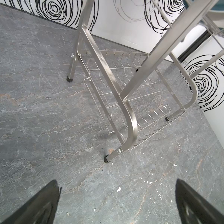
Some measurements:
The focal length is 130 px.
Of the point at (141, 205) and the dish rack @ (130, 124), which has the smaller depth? The dish rack @ (130, 124)
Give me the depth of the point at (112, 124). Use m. ~0.260 metres
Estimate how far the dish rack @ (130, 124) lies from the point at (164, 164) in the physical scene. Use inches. ~10.3 inches
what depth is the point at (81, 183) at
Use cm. ~25.8 centimetres
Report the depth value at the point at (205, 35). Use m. ~0.699 metres
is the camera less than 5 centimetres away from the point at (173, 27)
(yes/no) No
